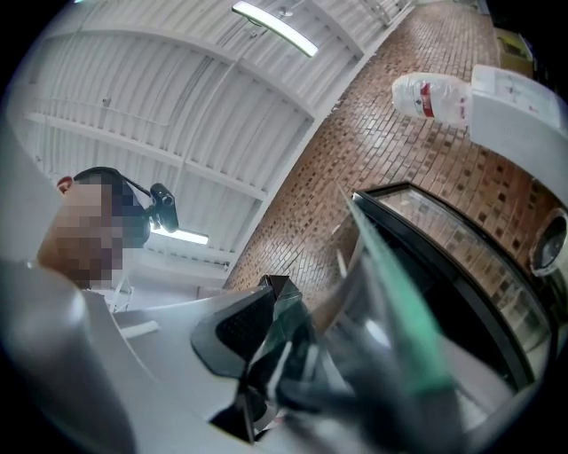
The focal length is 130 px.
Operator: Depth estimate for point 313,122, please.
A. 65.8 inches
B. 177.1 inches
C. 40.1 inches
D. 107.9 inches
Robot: A
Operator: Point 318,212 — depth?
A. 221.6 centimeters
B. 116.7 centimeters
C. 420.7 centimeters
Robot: B
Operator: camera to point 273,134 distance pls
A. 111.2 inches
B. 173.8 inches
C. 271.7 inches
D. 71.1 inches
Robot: D
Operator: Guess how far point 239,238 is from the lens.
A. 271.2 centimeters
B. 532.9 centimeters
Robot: A
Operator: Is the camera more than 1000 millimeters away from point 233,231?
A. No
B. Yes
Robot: B
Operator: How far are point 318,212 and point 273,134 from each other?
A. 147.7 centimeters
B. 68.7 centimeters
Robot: A
